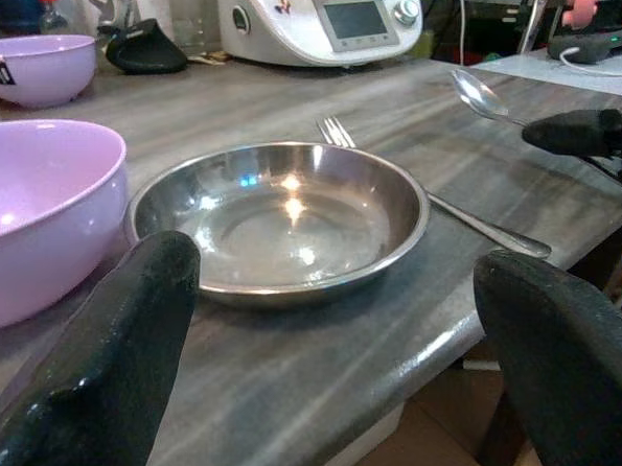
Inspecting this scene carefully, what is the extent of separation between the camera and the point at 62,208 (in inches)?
6.11

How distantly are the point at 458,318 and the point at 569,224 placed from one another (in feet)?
0.410

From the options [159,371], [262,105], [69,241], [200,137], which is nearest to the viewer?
[159,371]

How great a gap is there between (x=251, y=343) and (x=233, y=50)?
0.588 m

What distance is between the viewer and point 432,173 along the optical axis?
0.326m

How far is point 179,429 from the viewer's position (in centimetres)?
15.2

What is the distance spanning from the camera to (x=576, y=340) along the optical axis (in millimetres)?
67

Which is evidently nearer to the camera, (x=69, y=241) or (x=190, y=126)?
(x=69, y=241)

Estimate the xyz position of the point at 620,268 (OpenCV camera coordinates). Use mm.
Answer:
(380, 43, 522)

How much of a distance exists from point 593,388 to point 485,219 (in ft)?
0.725

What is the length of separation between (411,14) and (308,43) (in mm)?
183

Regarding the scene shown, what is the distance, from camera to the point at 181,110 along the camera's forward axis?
1.529 feet

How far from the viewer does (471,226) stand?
263 mm

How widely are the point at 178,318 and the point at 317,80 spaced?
53.0 centimetres

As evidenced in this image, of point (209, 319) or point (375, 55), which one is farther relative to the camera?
point (375, 55)

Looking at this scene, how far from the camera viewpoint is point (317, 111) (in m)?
0.457

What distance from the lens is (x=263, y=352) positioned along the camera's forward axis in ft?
0.596

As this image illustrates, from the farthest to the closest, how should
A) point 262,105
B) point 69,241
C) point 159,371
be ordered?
1. point 262,105
2. point 69,241
3. point 159,371

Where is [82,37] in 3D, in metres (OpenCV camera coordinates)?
(-0.283, -0.243, 0.520)

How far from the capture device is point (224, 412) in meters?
0.159

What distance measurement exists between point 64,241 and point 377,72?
0.538 metres

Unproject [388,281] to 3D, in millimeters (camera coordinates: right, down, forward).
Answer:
(40, 25, 220)

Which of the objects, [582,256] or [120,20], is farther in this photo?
[120,20]
